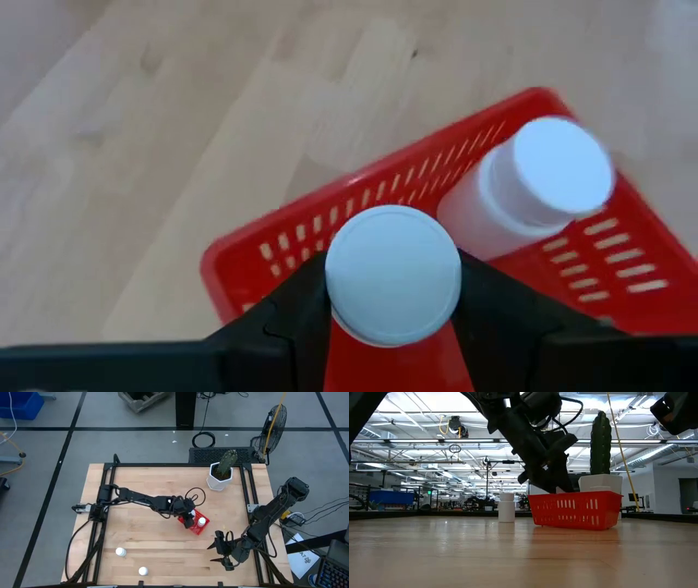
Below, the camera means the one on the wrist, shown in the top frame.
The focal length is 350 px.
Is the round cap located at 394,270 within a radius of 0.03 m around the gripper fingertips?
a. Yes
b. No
a
